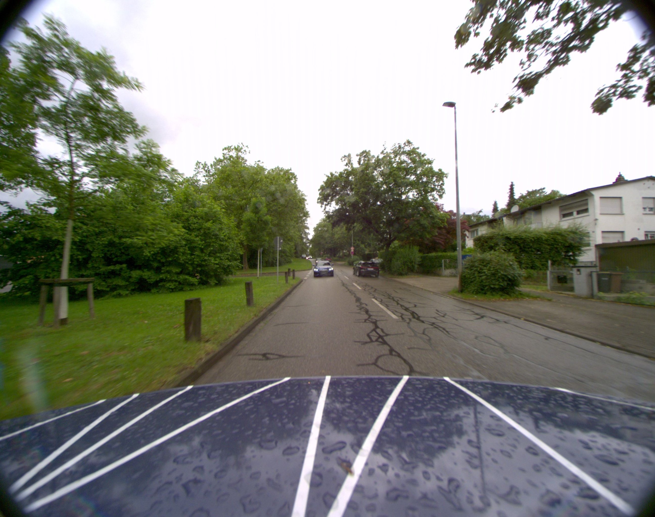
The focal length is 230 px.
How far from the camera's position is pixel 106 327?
537cm

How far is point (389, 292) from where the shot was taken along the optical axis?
11622 millimetres

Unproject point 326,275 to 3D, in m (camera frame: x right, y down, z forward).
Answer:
(-0.17, 1.25, 20.64)

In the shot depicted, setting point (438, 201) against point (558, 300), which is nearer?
point (558, 300)

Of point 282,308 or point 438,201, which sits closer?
point 282,308

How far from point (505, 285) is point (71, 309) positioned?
1579 cm

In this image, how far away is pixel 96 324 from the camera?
5.48 m

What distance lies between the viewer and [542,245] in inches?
527

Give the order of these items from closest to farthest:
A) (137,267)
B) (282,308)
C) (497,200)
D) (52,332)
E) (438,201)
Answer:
(52,332), (282,308), (137,267), (438,201), (497,200)

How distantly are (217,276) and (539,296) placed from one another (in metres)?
16.2

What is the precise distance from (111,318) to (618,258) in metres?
22.4

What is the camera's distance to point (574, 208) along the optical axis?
1825 cm

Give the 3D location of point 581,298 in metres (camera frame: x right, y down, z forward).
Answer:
(9.58, 1.42, 8.71)

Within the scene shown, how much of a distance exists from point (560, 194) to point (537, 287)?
172 ft

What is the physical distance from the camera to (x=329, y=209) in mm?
22322

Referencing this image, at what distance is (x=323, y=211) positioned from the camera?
2288 centimetres

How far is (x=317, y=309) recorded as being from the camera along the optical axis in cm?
802

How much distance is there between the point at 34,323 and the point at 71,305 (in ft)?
15.8

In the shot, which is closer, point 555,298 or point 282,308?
point 282,308

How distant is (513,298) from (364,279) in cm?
1069

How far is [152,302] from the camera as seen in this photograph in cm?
932

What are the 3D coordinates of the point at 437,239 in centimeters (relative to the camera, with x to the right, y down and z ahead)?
(1079, -217, 2292)

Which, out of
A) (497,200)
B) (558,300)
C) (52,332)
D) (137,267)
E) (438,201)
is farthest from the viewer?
(497,200)
